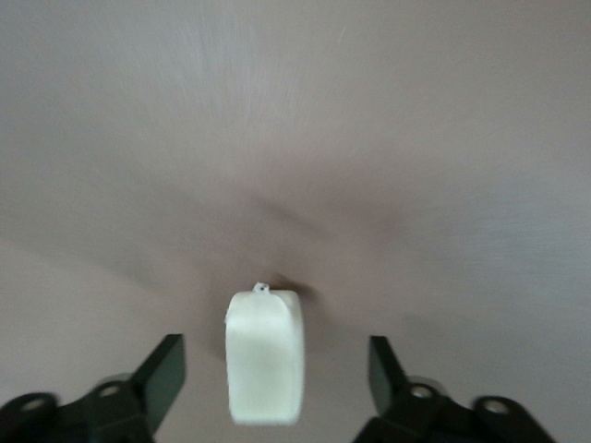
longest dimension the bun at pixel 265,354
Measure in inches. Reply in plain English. I'd say 2.7 inches.
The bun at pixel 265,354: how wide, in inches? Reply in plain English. I'd put it at 1.5 inches.
